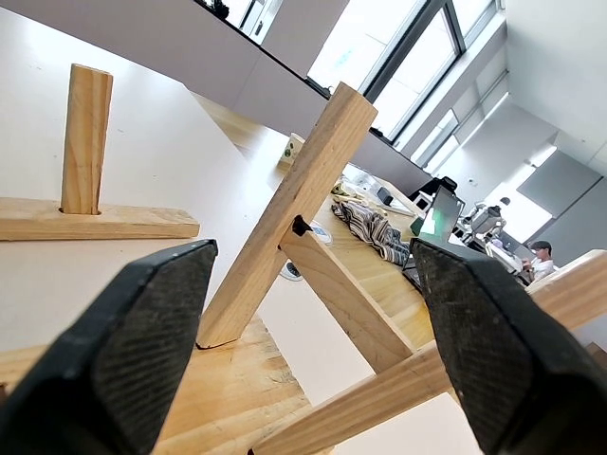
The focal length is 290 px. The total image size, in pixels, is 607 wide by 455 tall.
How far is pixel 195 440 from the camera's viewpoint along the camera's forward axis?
16.9 cm

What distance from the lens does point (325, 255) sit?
0.623 ft

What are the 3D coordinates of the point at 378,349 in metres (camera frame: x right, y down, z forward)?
(0.038, 0.060, 0.156)

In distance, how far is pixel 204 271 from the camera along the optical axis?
0.093m

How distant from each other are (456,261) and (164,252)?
77 millimetres

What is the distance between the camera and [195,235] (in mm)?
354

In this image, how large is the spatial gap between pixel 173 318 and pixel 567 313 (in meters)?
0.131

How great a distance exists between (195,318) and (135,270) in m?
0.027

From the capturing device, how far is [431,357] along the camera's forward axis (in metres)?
0.134

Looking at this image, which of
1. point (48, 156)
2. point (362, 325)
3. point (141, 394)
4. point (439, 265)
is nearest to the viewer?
point (141, 394)

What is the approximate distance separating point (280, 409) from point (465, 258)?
19.9 cm

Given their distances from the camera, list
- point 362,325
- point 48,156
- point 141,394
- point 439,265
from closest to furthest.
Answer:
point 141,394 < point 439,265 < point 362,325 < point 48,156

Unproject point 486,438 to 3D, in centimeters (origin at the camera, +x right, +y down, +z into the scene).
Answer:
(3.9, 4.5, 6.4)

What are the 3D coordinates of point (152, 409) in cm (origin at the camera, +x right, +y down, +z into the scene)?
(-3.6, 3.9, 6.6)

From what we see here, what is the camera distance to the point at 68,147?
224 mm

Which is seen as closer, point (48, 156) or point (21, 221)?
point (21, 221)

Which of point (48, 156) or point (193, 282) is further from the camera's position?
point (48, 156)

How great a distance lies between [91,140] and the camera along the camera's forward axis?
0.228 m

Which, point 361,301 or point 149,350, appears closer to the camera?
point 149,350

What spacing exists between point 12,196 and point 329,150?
0.930 ft

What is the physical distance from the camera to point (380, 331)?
158 millimetres

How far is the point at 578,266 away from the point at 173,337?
136 millimetres

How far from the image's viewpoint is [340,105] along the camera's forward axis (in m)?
0.187
